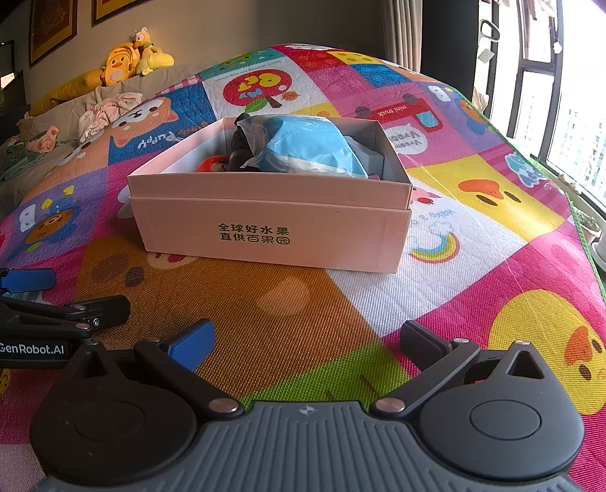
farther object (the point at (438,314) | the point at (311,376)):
the point at (438,314)
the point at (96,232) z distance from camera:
23.6 cm
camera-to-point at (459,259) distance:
20.0 cm
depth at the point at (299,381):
12.9 cm
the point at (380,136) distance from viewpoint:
26.4 cm
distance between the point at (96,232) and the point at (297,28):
131.9 cm
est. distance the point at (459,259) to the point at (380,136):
14.7 cm
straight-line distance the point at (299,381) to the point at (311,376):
0.6 cm
